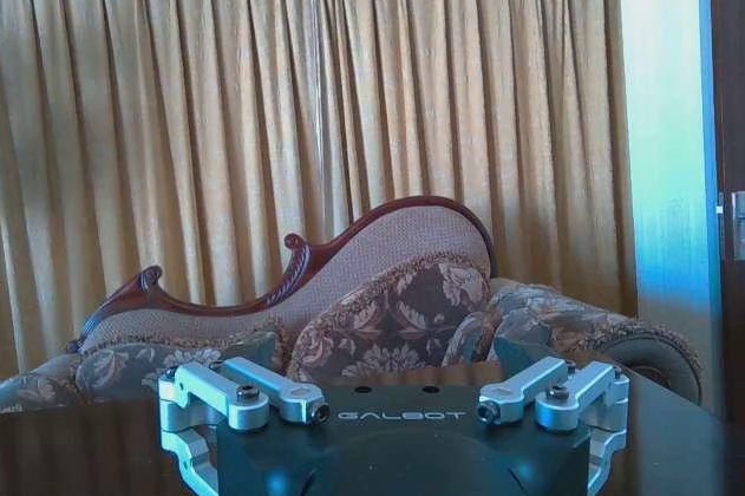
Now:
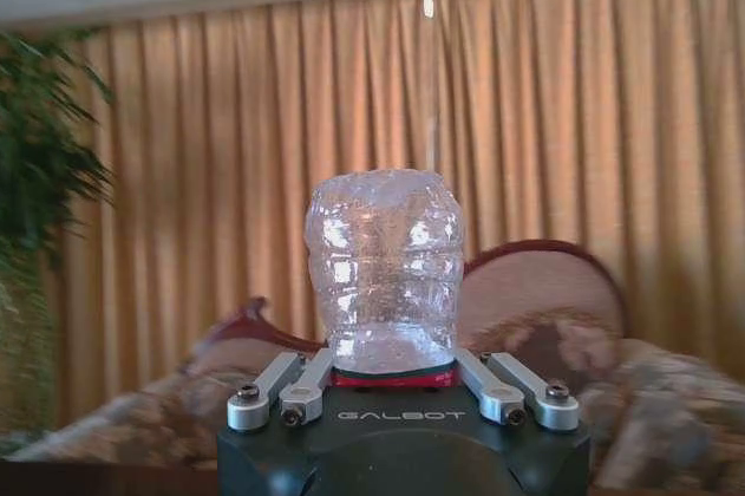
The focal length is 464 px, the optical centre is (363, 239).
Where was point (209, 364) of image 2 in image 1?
[103, 337]
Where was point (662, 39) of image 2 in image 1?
[517, 18]
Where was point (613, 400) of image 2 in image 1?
[482, 323]
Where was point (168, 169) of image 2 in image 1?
[31, 138]
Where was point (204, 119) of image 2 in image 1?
[72, 83]
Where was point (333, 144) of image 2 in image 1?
[220, 111]
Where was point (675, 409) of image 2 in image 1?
[528, 319]
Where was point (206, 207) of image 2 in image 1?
[81, 178]
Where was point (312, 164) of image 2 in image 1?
[198, 131]
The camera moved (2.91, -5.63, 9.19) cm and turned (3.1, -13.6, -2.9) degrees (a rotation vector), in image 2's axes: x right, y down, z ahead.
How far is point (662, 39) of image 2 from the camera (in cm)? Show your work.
Same point in image 1: (517, 18)
Lens distortion: small
Corrected for the turn = (517, 18) rotated by (-3.1, 13.6, 2.9) degrees = (659, 36)
Shift in x = 659 - 662 = -3 px, too small to triangulate
Depth: about 216.9 cm
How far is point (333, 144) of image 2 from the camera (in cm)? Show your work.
Same point in image 1: (220, 111)
Lens distortion: small
Corrected for the turn = (220, 111) rotated by (-3.1, 13.6, 2.9) degrees = (341, 138)
Shift in x = 341 - 333 = 8 px, too small to triangulate
Depth: about 235.3 cm
